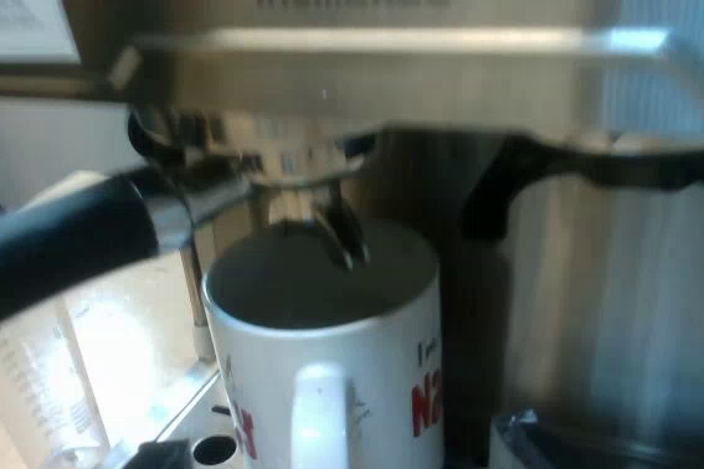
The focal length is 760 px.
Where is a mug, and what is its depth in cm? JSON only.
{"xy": [329, 350], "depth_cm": 23.1}
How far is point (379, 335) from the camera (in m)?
0.233
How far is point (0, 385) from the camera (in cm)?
34.9
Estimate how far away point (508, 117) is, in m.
0.141
